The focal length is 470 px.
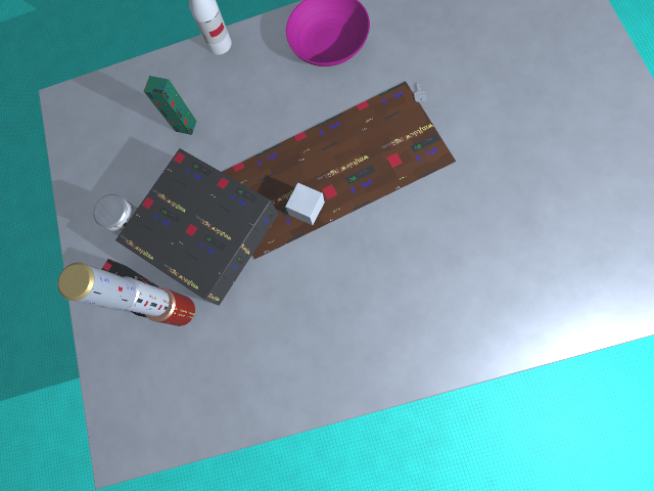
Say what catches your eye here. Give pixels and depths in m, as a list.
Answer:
- box (198, 226): 0.923 m
- can (96, 286): 0.614 m
- cube (305, 204): 0.959 m

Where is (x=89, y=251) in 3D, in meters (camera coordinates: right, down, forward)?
(-0.546, 0.013, 1.028)

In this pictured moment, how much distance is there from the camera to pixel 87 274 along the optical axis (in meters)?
0.60

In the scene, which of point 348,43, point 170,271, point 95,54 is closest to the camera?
point 170,271

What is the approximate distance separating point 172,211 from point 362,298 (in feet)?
1.41

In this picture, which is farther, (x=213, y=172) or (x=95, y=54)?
(x=95, y=54)

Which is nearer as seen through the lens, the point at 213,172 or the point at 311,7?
the point at 213,172

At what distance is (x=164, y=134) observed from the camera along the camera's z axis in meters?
1.09

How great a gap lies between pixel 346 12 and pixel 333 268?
612mm

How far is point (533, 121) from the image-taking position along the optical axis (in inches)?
40.78

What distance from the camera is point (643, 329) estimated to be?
0.92 metres

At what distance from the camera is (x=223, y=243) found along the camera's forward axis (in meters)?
0.91

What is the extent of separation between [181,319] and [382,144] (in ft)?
1.87

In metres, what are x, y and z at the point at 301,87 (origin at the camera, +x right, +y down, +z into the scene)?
(-0.060, -0.371, 1.093)

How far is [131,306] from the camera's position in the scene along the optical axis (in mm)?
733

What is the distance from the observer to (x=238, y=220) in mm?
921

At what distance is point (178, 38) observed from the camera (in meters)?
1.86

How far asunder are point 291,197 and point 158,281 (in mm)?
349
